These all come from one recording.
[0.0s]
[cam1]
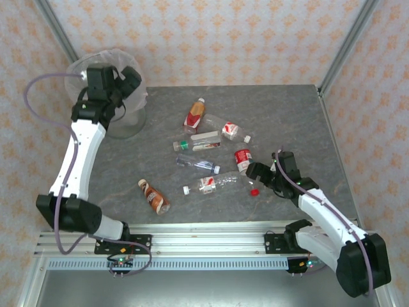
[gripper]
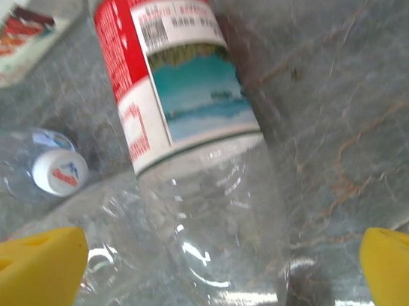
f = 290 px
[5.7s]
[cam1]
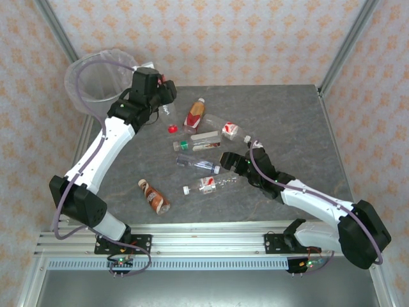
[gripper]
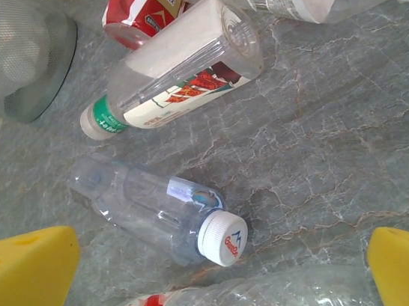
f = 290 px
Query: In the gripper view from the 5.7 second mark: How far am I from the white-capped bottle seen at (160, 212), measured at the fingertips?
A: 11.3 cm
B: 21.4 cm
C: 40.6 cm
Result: A
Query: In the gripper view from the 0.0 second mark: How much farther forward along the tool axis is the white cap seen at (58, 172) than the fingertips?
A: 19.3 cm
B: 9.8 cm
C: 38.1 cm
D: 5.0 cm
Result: B
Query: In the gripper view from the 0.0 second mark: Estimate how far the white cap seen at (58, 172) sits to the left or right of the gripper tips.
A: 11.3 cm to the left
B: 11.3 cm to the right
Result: A
